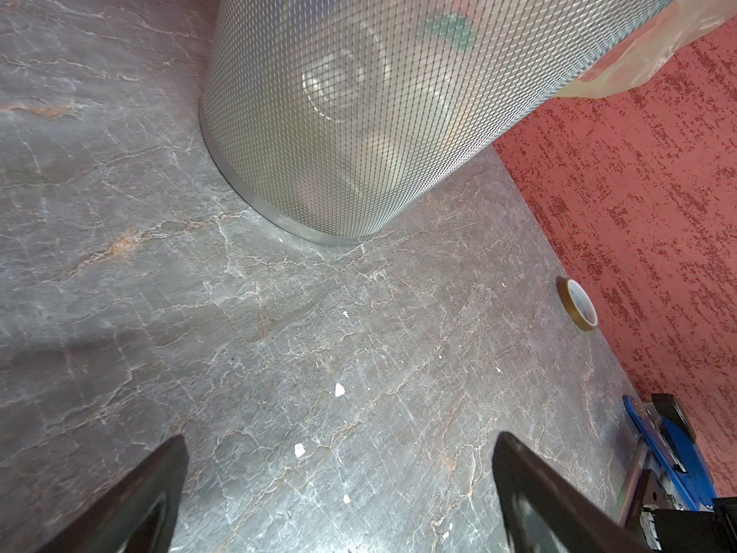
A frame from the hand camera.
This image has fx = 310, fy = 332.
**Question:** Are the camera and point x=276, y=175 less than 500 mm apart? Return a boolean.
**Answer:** True

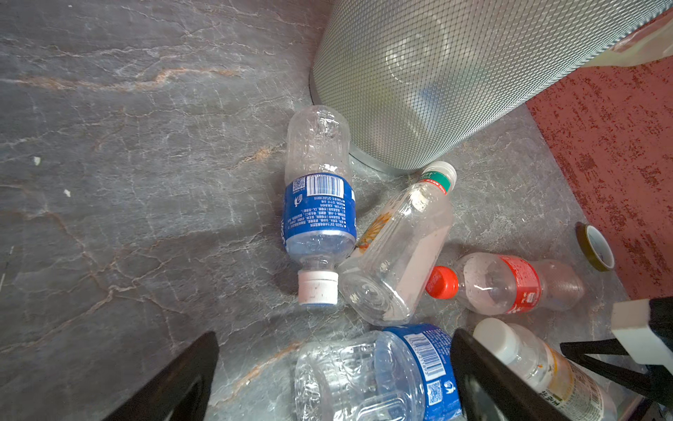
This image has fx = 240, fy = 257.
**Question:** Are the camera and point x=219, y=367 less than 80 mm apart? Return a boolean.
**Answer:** False

